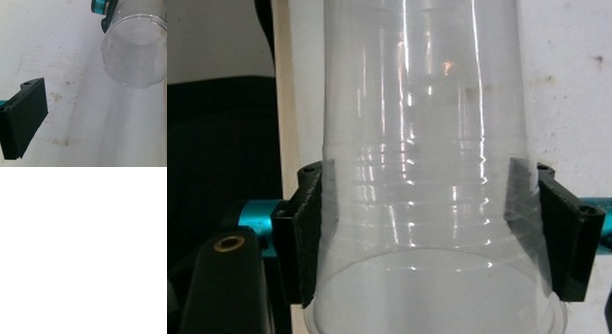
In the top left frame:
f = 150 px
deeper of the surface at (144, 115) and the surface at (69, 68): surface at (69, 68)
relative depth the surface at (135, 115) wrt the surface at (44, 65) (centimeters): -5.8
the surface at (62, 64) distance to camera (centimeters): 28.6
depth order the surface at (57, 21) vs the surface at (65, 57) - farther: surface at (57, 21)
